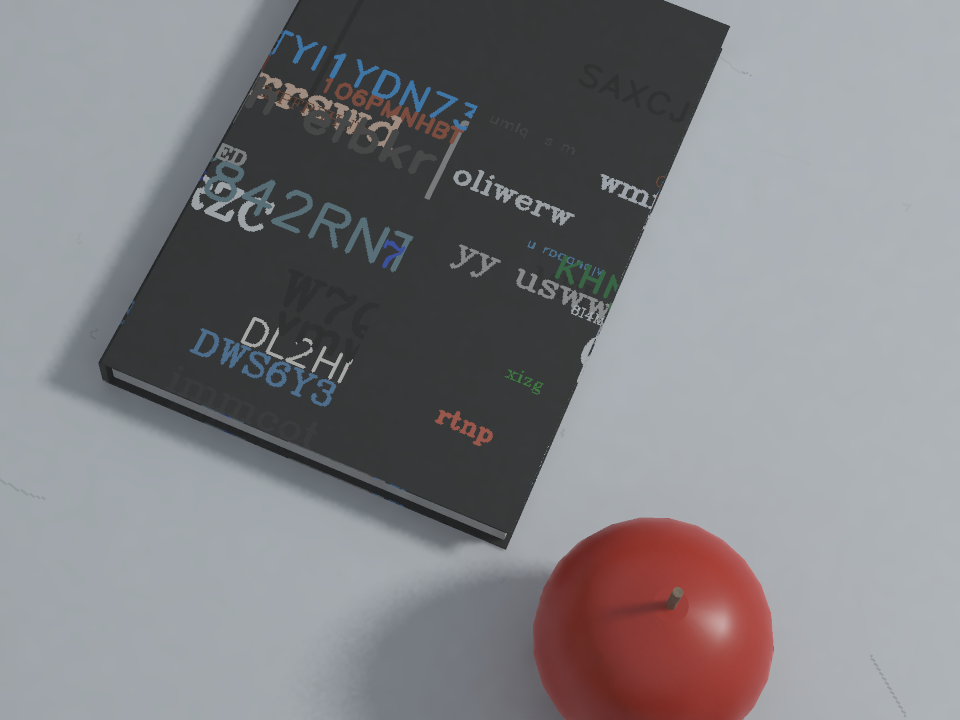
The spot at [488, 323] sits 0.539 metres from the camera.
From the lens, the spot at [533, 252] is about 0.549 metres away.
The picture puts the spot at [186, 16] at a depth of 0.588 metres.
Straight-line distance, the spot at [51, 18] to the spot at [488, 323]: 0.165 metres.
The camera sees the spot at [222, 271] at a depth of 0.540 metres.
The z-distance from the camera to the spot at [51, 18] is 0.584 metres.
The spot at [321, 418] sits 0.524 metres from the camera.
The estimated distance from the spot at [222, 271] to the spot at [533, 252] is 0.086 metres.
